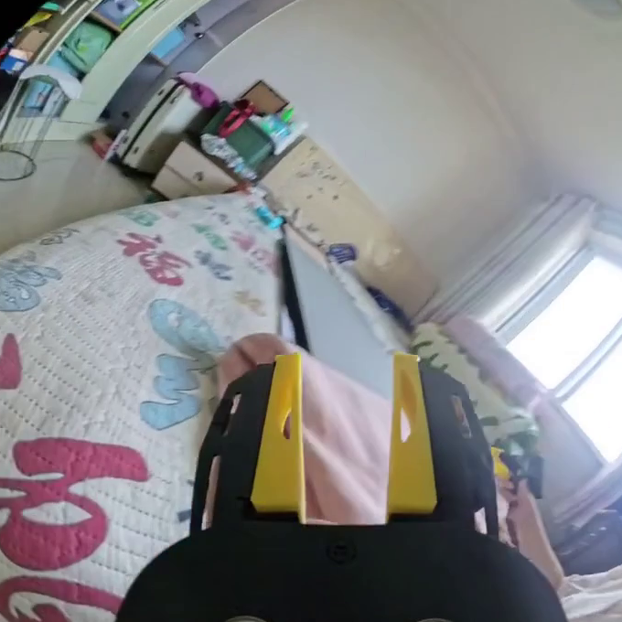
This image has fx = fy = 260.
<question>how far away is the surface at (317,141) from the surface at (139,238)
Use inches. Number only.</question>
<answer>84.1</answer>
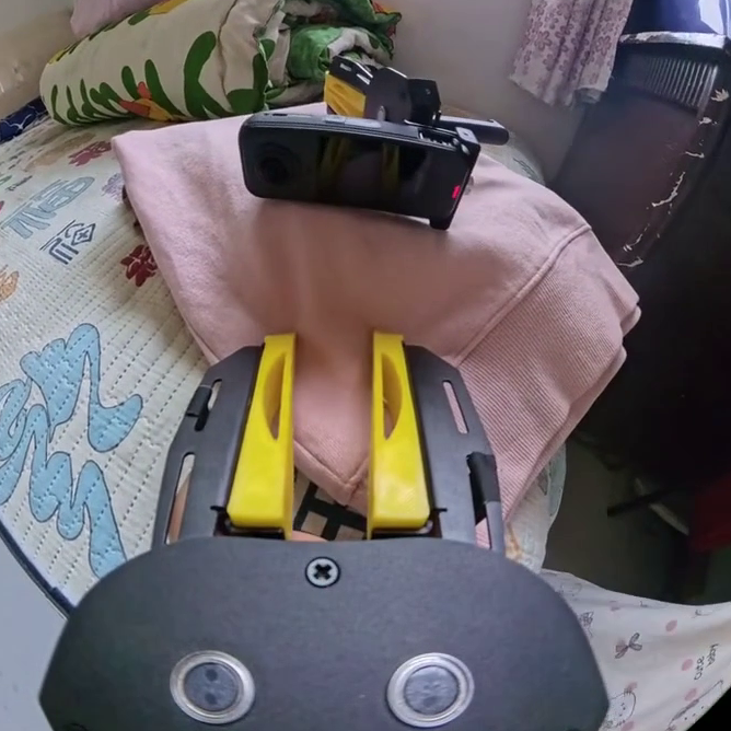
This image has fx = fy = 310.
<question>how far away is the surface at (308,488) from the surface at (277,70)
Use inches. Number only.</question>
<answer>23.6</answer>
